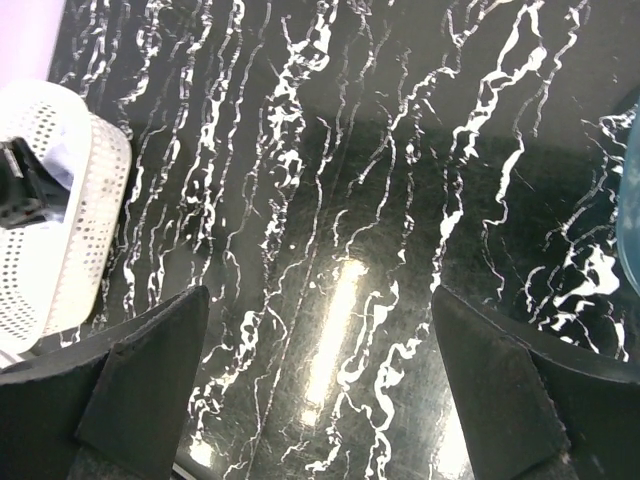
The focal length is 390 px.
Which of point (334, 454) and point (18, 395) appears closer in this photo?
point (18, 395)

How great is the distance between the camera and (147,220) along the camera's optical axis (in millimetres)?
539

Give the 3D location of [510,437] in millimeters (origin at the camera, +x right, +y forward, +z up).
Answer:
(43, 88, -44)

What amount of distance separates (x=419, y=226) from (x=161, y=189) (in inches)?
13.93

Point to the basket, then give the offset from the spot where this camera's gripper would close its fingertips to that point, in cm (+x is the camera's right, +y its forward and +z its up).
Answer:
(70, 220), offset (-31.1, 32.9, 4.9)

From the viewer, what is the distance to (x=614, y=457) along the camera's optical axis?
6.0cm

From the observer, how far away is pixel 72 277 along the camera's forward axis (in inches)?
20.10

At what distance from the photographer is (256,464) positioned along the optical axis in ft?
1.446

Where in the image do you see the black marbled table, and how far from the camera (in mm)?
(380, 150), 400 mm

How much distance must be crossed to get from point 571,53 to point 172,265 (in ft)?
1.602

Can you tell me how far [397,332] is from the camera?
0.380m

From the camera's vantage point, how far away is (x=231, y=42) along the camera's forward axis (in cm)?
49.4

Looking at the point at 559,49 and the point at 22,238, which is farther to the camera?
the point at 22,238

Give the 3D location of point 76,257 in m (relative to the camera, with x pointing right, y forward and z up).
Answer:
(-0.323, 0.506, -0.017)

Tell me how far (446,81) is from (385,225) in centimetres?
15.0

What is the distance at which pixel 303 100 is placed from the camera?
443 millimetres

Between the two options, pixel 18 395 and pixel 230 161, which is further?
pixel 230 161

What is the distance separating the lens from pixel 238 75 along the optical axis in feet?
1.595

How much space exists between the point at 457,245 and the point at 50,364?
33.6 cm
